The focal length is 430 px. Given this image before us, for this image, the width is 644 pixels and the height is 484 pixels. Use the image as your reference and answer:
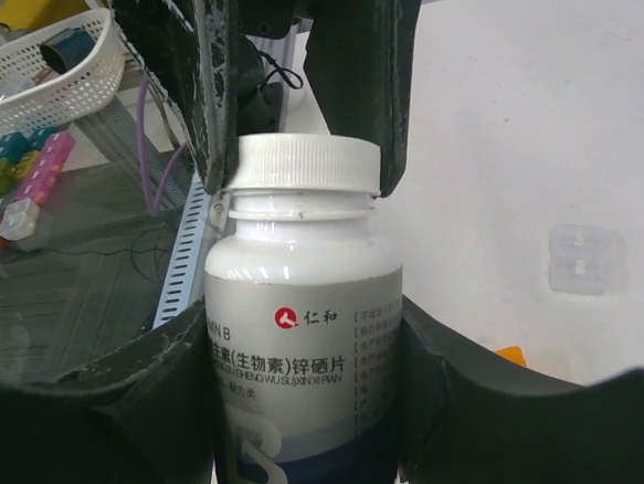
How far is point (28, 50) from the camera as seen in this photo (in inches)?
31.88

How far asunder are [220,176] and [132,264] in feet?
1.582

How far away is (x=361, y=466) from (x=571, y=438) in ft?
0.203

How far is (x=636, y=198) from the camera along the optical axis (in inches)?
15.73

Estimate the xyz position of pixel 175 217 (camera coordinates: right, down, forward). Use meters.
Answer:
(-0.192, -0.032, 0.558)

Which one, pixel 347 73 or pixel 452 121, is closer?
pixel 347 73

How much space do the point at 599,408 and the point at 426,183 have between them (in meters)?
0.443

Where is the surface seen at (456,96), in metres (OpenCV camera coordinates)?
(0.167, -0.180, 0.536)

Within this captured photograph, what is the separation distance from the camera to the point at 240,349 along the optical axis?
0.311 ft

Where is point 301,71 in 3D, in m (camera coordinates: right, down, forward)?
(-0.032, -0.260, 0.655)

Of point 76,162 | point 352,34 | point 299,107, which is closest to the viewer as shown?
point 352,34

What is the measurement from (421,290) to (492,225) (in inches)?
3.81

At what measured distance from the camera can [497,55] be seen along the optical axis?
1.844 feet

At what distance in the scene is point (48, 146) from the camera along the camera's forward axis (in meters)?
0.678

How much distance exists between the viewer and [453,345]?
9.2 centimetres

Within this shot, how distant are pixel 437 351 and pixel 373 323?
1.6cm

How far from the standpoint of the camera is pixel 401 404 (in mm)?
114

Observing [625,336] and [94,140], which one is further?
[94,140]

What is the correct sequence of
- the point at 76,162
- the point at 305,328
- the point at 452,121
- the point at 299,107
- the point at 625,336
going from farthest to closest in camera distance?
the point at 76,162 → the point at 299,107 → the point at 452,121 → the point at 625,336 → the point at 305,328

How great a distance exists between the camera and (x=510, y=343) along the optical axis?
356 millimetres

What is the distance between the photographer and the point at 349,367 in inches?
3.74

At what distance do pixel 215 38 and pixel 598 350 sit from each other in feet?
1.194
